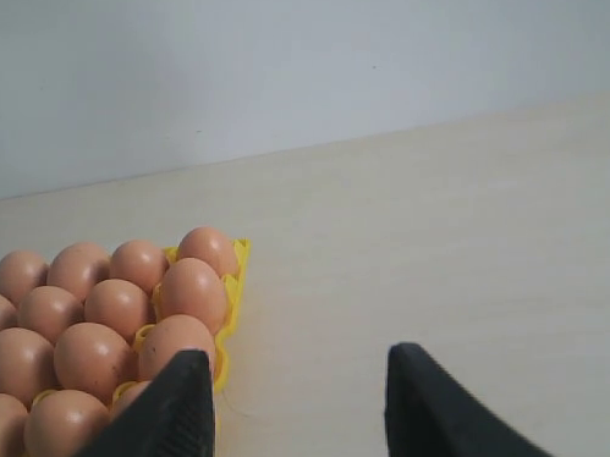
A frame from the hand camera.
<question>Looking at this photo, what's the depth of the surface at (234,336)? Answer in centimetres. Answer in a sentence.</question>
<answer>In camera coordinates, the surface at (234,336) has a depth of 43.6 centimetres.</answer>
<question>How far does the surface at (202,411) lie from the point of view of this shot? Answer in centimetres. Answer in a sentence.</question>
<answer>The distance between the lens and the surface at (202,411) is 10.7 centimetres.</answer>
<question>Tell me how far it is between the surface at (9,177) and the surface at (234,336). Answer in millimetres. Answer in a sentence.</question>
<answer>Measured point to point, the surface at (9,177) and the surface at (234,336) are 435 millimetres apart.</answer>
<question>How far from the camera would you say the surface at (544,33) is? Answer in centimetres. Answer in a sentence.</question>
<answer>The estimated depth of the surface at (544,33) from the camera is 64.6 centimetres.</answer>
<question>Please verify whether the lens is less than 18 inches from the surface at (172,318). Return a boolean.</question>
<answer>true</answer>
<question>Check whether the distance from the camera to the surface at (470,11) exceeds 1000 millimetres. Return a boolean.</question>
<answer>false</answer>
